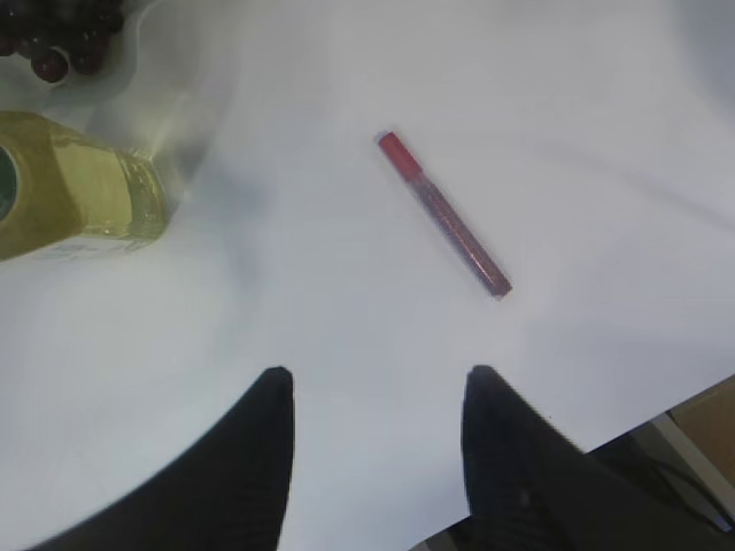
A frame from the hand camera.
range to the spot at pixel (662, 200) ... 38 cm.
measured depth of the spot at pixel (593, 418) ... 38 cm.
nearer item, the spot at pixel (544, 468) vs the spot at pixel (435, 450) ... The spot at pixel (544, 468).
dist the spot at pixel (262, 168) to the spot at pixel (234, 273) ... 7 cm.
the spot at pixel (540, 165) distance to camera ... 38 cm.
